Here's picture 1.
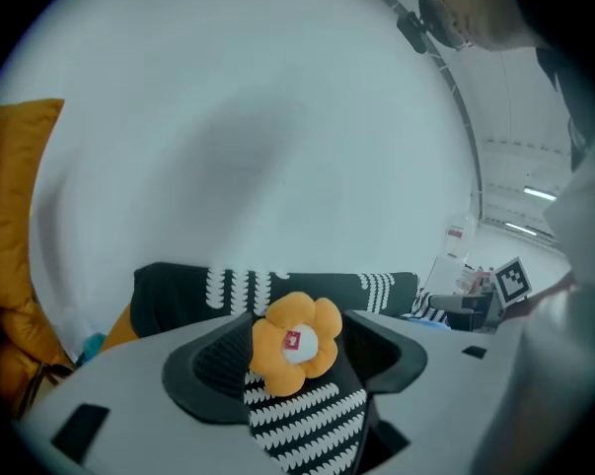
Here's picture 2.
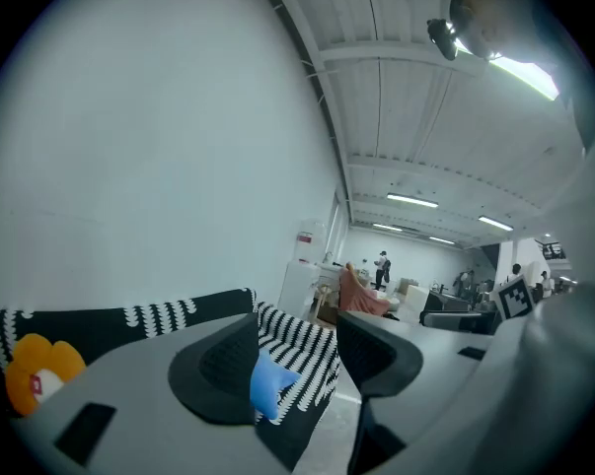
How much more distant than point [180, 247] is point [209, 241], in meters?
0.123
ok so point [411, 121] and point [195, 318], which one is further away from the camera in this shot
point [411, 121]
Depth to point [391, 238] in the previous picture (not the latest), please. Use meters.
0.704
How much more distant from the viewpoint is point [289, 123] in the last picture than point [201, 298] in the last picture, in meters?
0.404
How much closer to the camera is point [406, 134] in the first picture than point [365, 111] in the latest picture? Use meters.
0.851
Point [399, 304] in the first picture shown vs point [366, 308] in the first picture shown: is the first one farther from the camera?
yes
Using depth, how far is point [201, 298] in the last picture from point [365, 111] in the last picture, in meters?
2.390
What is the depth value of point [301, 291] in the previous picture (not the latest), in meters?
0.469
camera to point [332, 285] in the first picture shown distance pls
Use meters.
0.536
